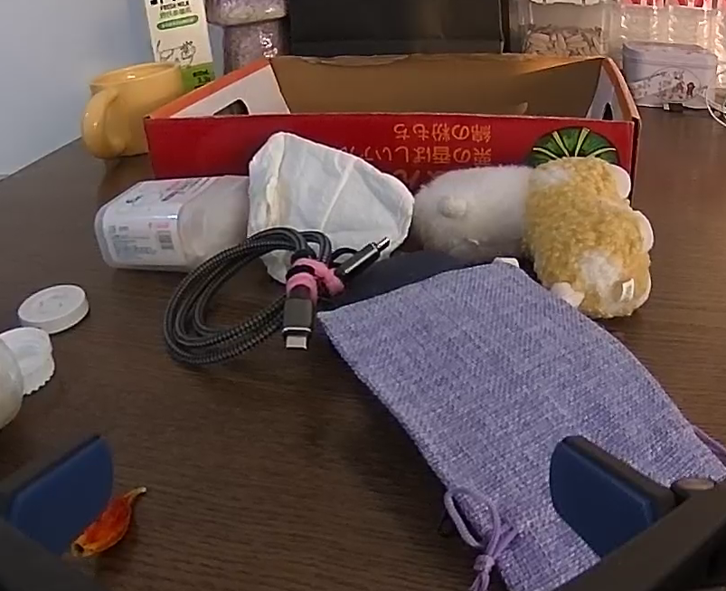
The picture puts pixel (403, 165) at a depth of 411 mm.
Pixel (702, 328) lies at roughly 302 mm from the camera.
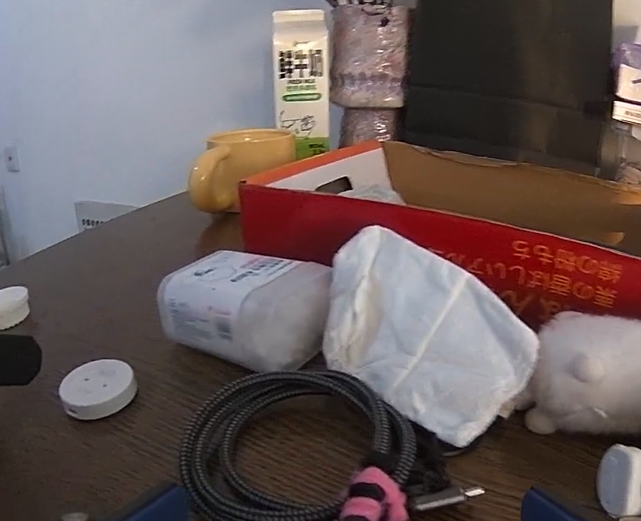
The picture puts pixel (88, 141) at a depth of 1221 mm.
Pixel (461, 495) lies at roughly 163 mm from the camera.
